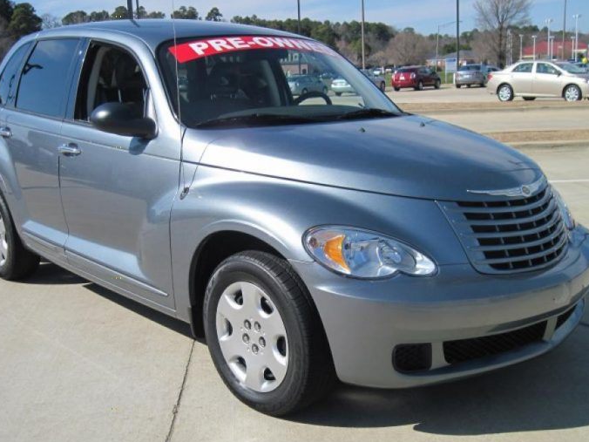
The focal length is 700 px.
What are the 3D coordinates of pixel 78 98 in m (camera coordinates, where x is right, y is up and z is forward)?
(-1.38, 0.79, 4.48)

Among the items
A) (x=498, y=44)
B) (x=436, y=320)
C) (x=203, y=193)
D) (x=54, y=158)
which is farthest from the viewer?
(x=498, y=44)

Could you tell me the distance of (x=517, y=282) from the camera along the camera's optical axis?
9.96 feet

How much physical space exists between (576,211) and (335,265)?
5346 mm

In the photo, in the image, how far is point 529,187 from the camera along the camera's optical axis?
335 centimetres

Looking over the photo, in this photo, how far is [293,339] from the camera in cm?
301

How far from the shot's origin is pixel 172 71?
12.9 feet

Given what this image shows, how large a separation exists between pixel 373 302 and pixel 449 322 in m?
0.33

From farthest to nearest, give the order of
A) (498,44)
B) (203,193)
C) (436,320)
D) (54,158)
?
(498,44)
(54,158)
(203,193)
(436,320)

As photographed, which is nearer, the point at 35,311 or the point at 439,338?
the point at 439,338

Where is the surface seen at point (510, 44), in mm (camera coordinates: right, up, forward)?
(24170, 19723, 79178)

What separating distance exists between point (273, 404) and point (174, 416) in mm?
508

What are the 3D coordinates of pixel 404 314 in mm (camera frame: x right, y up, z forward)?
(445, -376, 2826)

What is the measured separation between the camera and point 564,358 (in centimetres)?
386

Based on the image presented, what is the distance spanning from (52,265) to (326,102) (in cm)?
309

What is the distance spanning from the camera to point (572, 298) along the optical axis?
3327mm

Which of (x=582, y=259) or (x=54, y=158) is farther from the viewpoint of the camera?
(x=54, y=158)

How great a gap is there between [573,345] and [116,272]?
2681mm

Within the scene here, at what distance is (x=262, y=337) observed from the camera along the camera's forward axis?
3.21 metres

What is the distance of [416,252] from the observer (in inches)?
115

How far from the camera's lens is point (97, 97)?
4433 mm

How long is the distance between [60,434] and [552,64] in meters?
26.8

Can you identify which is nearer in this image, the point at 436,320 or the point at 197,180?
the point at 436,320
